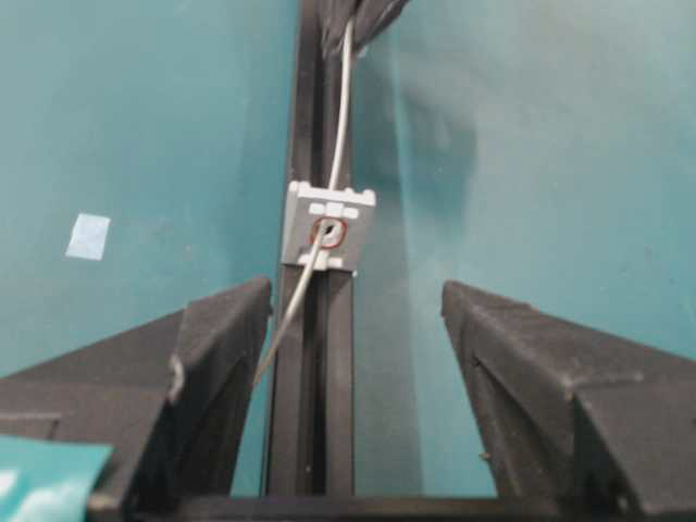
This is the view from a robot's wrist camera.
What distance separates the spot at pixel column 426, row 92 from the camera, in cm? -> ~31 centimeters
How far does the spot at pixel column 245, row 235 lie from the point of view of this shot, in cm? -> ~24 centimeters
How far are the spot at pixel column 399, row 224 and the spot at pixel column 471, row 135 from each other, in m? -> ~0.07 meters
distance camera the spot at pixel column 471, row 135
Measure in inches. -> ~12 inches
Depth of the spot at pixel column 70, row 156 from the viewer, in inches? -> ~10 inches
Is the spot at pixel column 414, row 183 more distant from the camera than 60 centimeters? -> No
